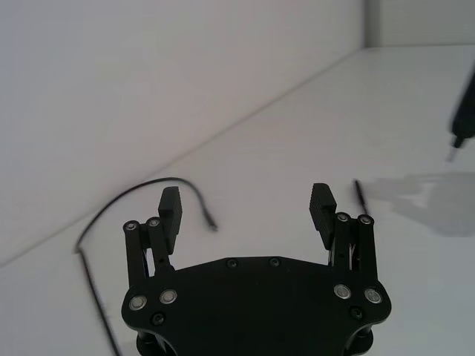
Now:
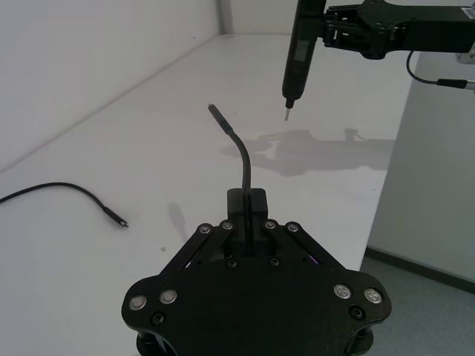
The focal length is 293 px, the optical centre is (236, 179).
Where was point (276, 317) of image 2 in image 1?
on the gripper
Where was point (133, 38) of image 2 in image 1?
[271, 60]
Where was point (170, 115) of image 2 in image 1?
[300, 140]
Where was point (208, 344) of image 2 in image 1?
on the gripper
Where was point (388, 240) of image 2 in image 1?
out of view
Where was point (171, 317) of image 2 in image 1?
on the gripper
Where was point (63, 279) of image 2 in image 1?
hidden
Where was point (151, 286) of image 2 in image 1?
on the gripper
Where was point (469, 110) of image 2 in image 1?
out of view
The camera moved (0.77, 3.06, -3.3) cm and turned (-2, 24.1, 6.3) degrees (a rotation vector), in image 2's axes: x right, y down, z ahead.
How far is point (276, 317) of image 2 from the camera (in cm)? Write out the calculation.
Match in image 1: it moves with the camera, so can't triangulate
Estimated depth ≈ 9.0 cm
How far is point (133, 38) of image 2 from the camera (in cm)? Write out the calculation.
Match in image 1: (271, 60)
Lens distortion: small
Without the rotation = (271, 60) rotated by (2, -24.1, -6.3) degrees = (129, 45)
Shift in y = 45 - 38 = 7 px, too small to triangulate
Estimated depth ≈ 59.9 cm
